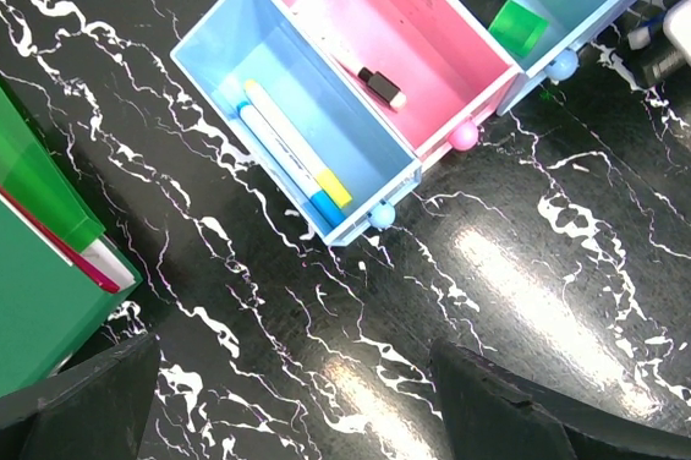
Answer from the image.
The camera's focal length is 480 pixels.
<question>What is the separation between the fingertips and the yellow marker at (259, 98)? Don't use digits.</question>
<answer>twenty-seven centimetres</answer>
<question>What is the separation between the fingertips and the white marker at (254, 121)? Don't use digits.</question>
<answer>twenty-six centimetres</answer>
